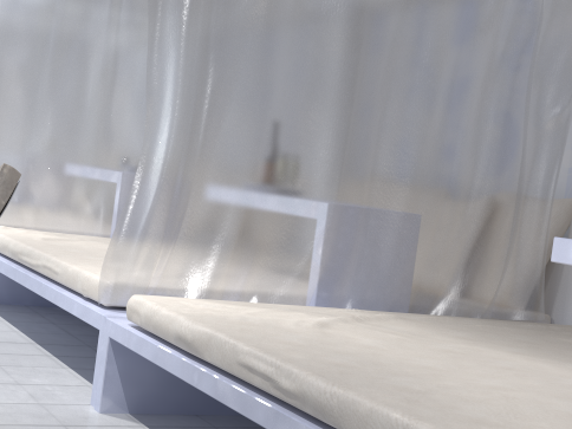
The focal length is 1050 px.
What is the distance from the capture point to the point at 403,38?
3.84 metres

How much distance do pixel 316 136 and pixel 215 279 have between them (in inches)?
24.5

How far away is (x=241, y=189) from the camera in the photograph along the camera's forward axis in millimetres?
3516

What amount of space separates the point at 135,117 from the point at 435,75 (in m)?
2.25

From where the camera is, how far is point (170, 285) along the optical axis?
11.4 feet

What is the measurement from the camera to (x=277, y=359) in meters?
2.39

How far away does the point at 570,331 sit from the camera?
3.81 m

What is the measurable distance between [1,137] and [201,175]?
87.3 inches

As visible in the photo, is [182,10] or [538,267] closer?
[182,10]

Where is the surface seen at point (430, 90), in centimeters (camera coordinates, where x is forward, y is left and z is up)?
(385, -53, 45)

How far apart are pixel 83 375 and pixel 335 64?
1.46m

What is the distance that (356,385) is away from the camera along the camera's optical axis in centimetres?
217

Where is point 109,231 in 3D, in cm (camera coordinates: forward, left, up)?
(560, 95, -9)

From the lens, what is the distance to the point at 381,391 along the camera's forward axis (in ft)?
7.03

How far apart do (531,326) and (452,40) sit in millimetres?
1078

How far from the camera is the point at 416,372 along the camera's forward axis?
7.97 ft

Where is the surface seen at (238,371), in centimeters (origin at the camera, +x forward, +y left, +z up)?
(252, 12, -38)

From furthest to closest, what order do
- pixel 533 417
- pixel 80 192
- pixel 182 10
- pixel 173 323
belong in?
pixel 80 192
pixel 182 10
pixel 173 323
pixel 533 417

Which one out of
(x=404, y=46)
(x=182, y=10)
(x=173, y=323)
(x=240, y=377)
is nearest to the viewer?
(x=240, y=377)

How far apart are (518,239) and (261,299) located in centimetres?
118

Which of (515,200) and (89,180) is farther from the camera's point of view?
(89,180)

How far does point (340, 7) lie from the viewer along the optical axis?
3634mm

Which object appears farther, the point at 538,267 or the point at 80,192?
the point at 80,192
